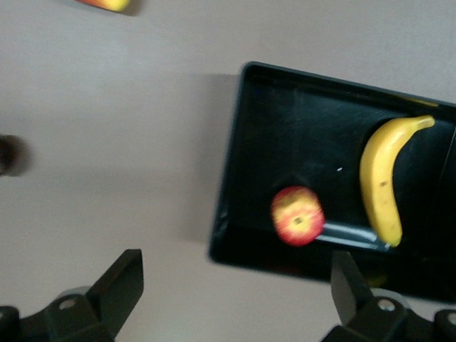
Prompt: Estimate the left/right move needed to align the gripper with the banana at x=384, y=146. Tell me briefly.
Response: Looks like 17.7 centimeters right.

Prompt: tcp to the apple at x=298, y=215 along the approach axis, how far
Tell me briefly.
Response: 24.6 centimeters ahead.

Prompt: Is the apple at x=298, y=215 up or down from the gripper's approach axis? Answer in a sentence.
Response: Shift down.

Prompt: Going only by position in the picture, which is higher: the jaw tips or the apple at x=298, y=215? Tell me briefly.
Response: The apple at x=298, y=215 is higher in the picture.

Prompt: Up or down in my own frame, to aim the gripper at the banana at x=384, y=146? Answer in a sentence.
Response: It's up.

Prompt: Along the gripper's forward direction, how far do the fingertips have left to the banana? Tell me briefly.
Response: About 26.2 centimeters along the axis.

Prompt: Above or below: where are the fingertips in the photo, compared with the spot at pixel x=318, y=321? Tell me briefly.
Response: The fingertips appear above the spot at pixel x=318, y=321 in the photo.

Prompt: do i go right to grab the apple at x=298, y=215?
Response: Yes.

